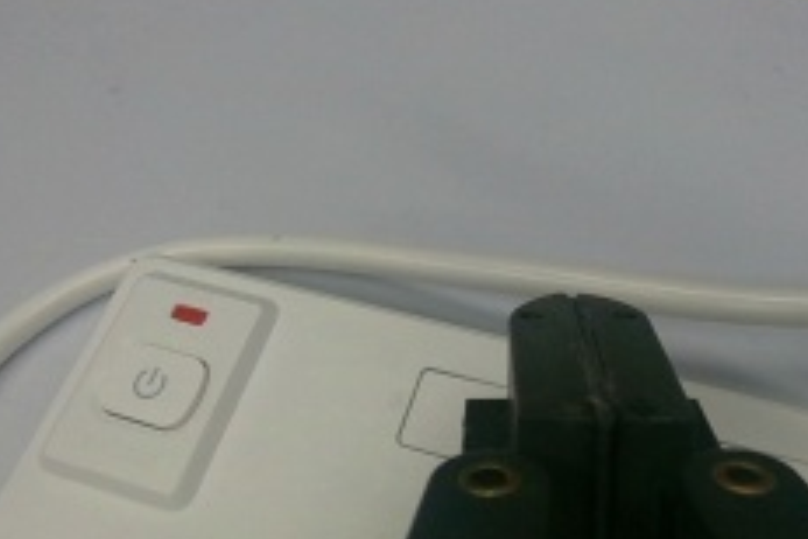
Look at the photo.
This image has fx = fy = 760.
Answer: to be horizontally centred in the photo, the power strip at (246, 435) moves right.
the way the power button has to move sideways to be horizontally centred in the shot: right.
